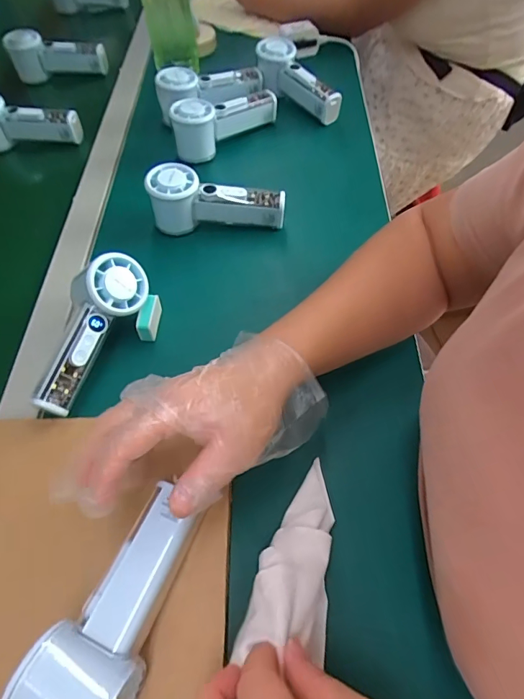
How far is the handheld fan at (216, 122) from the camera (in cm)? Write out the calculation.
Edge pixels: (171, 126), (276, 114)
True size ≈ 14.2 cm
Size in the image = √((276 − 171)² + (126 − 114)²) = 106 px
Focal length ≈ 430 px
Depth = focal length × true size / size in the image = 430 × 14.2 / 106 = 57.6 cm
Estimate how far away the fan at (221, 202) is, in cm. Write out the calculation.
Edge pixels: (149, 197), (286, 197)
True size ≈ 15.7 cm
Size in the image = 286 − 149 = 137 px
Depth = focal length × true size / size in the image = 430 × 15.7 / 137 = 49.3 cm
